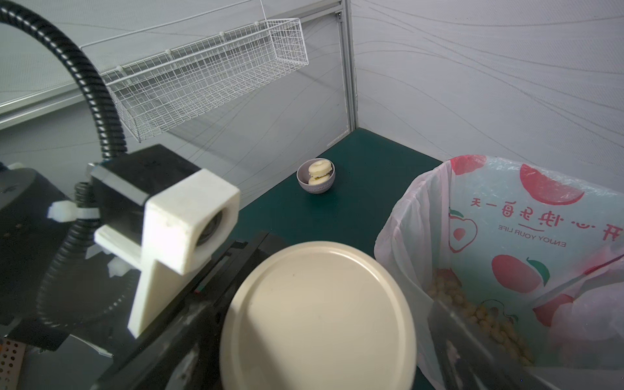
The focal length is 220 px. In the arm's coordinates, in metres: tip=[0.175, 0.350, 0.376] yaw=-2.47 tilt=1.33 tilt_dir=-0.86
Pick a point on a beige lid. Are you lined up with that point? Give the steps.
Beige lid: pixel (318, 317)
Spot straight below the gripper: (321, 314)
Gap right in the picture ≈ 0.000 m
Gap up in the picture ≈ -0.004 m
Picture right, in the arm's axes = (cos(yaw), sin(yaw)) = (cos(-2.47), sin(-2.47)) = (-0.783, -0.622)
Picture up, in the arm's axes = (-sin(yaw), cos(yaw)) = (0.622, -0.783)
Move = gap right × picture right + gap up × picture up = 0.000 × (-0.783, -0.622) + (-0.004) × (0.622, -0.783) = (-0.002, 0.003) m
Goal = tip + move = (0.175, 0.350) + (-0.002, 0.003) = (0.173, 0.353) m
Distance to move = √((-0.002)² + 0.003²) = 0.004 m
Lined up (within 0.02 m)? 0.004 < 0.02, so yes
